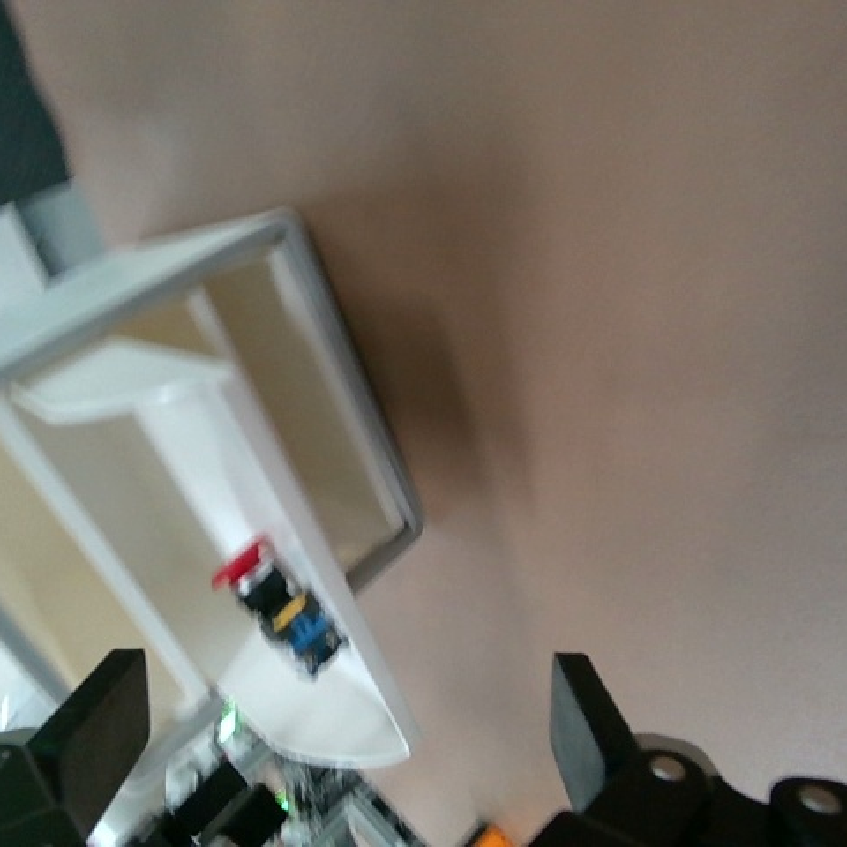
(1) How far is the drawer at pixel 323,442 from the tool's pointing line, up or down, in the wrist camera image? Use centimeters. Leave out the unit. Positive means down.
Solution: -1.8
(2) Based on this wrist cam shot, is the button at pixel 277,599 left of where the TCP is now? (Y/N)
Solution: Y
(3) What's the camera depth reading for the button at pixel 277,599? Use centimeters. Leave out the unit.
Solution: 37.9
(4) Would you say the drawer at pixel 323,442 is left or right of the gripper?
Solution: left
